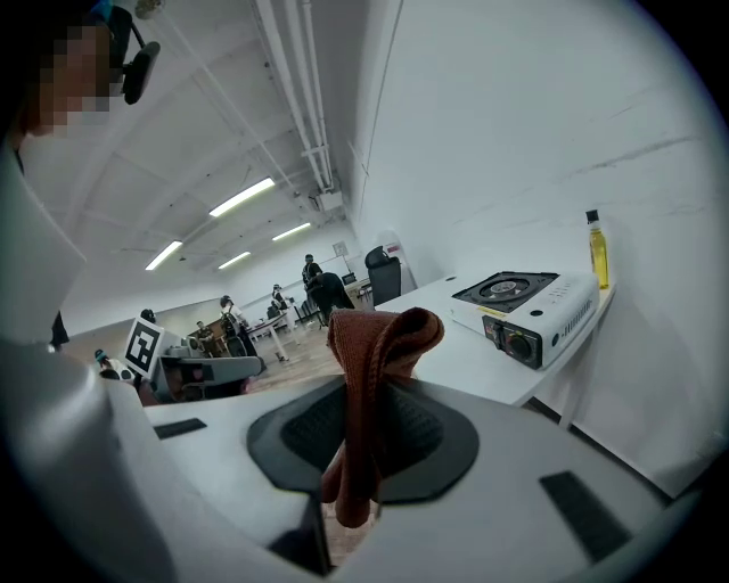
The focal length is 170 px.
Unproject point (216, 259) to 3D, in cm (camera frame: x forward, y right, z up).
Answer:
(424.3, -452.6, 99.3)

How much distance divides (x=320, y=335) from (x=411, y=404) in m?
3.852

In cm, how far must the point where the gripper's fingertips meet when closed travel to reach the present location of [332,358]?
252.3

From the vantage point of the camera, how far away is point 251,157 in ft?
6.983

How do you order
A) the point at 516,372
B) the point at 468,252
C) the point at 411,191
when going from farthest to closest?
the point at 411,191
the point at 468,252
the point at 516,372

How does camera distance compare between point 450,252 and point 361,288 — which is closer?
point 450,252

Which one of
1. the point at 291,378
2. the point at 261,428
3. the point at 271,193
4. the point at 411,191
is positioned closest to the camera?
the point at 261,428

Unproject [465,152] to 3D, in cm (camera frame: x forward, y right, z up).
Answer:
(56.8, 43.4, 61.1)

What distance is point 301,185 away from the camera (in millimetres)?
3457

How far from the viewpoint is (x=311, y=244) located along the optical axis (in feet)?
15.366

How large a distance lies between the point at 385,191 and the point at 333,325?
6.327 ft

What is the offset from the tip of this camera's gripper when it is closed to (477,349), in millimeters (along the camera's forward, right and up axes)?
(220, 250, -72)

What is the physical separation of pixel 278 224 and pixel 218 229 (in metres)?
1.641

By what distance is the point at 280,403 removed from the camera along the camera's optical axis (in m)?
0.063

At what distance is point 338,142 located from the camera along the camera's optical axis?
7.732ft

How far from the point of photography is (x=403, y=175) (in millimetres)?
1186

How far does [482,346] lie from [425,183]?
41.64 inches

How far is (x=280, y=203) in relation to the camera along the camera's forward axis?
3.847 m

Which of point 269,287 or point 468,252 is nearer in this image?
point 468,252

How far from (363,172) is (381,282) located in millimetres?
1587

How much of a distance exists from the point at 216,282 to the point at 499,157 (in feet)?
20.809

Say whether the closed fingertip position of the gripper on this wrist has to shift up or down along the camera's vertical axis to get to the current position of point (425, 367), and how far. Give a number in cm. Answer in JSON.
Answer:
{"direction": "down", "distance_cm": 11.4}

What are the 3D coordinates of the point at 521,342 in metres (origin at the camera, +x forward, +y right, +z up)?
(0.221, 0.255, -0.083)

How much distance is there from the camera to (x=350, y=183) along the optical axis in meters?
3.072

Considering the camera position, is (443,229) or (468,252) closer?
(468,252)

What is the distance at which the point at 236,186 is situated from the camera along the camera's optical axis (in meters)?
2.548

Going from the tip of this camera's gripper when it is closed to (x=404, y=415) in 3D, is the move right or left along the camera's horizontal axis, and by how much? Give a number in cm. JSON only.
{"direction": "right", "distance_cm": 2.7}
